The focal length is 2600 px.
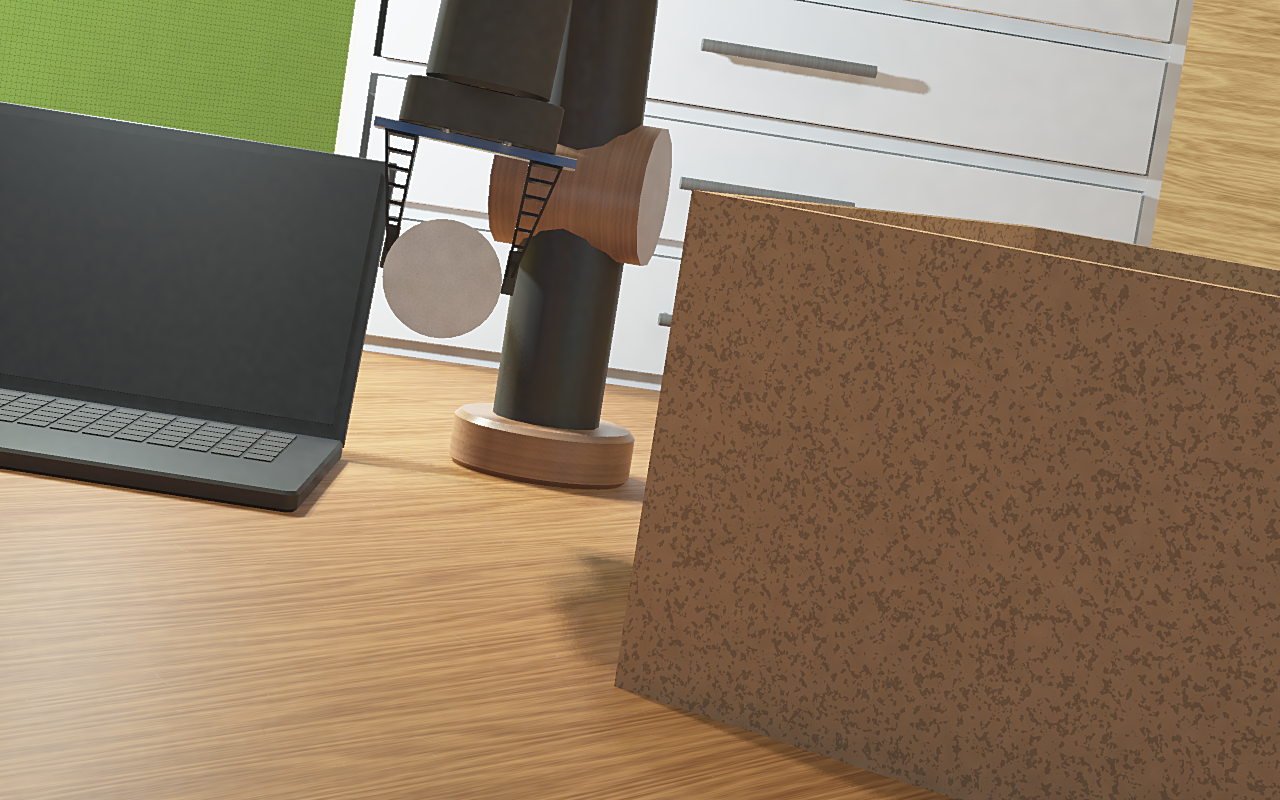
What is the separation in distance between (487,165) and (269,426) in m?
0.63

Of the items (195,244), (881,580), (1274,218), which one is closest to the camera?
(881,580)

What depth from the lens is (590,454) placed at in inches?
65.51

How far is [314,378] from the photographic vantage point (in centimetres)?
164.9

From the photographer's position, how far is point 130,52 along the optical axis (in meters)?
4.10

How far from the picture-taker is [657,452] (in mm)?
1126

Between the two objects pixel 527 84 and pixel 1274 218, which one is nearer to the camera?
pixel 527 84

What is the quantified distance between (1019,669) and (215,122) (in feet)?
11.20

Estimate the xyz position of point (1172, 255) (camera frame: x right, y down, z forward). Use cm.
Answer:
(26.5, -7.2, 129.2)

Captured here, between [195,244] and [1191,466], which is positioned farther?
[195,244]

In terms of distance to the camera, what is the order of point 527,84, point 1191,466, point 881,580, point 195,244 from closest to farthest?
point 1191,466 < point 881,580 < point 527,84 < point 195,244

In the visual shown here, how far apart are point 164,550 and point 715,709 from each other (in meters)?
0.32

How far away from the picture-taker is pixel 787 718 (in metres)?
1.09

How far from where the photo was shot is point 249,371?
5.406ft

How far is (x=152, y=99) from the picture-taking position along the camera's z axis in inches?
163.70

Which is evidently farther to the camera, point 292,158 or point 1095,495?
point 292,158

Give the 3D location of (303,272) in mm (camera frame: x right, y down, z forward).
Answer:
(-217, -82, 1673)

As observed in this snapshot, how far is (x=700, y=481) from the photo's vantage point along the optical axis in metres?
1.11

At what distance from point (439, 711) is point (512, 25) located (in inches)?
18.30

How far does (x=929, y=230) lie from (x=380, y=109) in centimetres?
102.9

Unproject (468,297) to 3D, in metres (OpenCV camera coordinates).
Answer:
(-0.086, -0.051, 1.303)

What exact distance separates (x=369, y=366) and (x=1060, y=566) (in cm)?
119.3

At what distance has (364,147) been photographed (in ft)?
7.62
